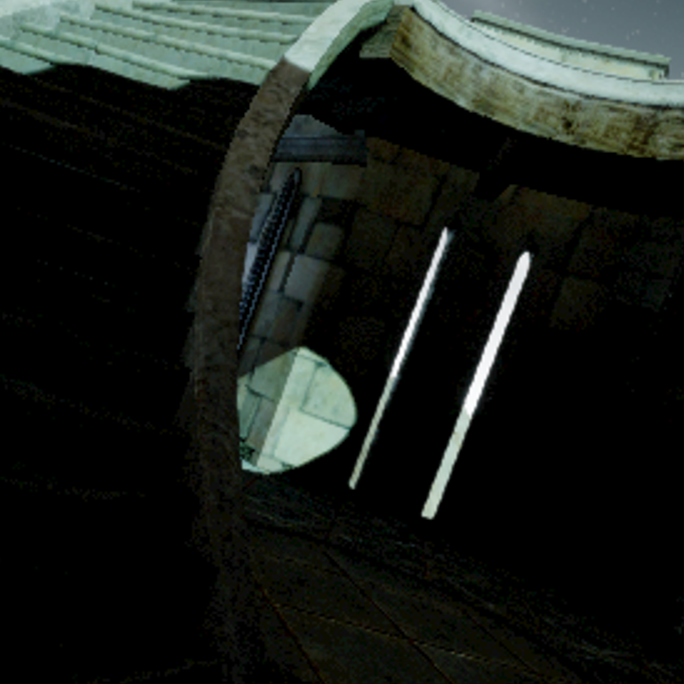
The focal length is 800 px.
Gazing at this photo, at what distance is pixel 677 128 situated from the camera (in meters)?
6.80

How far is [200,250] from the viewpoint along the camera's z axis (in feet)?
15.0

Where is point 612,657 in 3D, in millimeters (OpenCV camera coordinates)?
(2149, 2618, 7106)

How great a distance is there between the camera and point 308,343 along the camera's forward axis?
31.6 ft

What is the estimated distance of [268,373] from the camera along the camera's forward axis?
9878 millimetres

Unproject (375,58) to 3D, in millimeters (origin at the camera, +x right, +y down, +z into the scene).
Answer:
(195, -2198, 6393)

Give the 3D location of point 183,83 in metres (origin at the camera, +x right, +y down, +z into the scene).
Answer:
(-1.17, -1.86, 5.65)

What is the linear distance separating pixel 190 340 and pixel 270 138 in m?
1.67

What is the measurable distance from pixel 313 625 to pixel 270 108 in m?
3.33

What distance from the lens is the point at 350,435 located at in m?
9.76

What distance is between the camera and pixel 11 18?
5.63m

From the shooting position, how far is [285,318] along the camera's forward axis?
391 inches

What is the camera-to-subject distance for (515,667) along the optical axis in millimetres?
5679

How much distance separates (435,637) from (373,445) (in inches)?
176

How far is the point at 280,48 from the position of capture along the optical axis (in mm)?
6097
